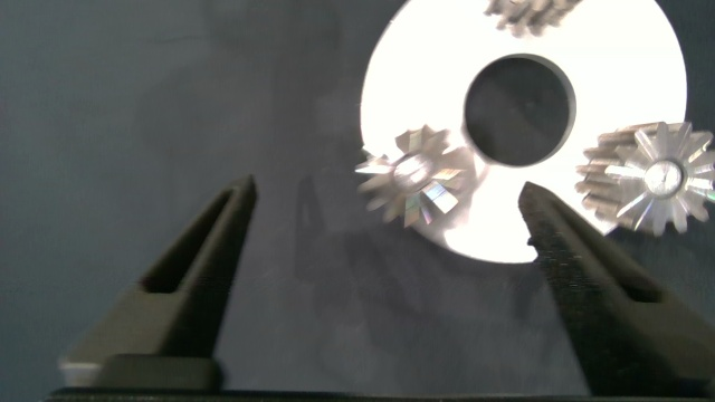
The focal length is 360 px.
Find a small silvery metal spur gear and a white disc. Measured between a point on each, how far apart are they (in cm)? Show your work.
Small silvery metal spur gear: at (649, 171), depth ≈ 13.0 cm
White disc: at (611, 54), depth ≈ 15.2 cm
Difference in the image plane ≈ 5.2 cm
Depth difference = 15.2 − 13.0 = 2.2 cm
Total distance = √(difference in the image plane² + depth difference²) = √(5.2² + 2.2²) = 5.6 cm
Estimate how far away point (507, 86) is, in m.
0.165
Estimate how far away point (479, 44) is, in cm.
15.7
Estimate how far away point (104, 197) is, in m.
0.199
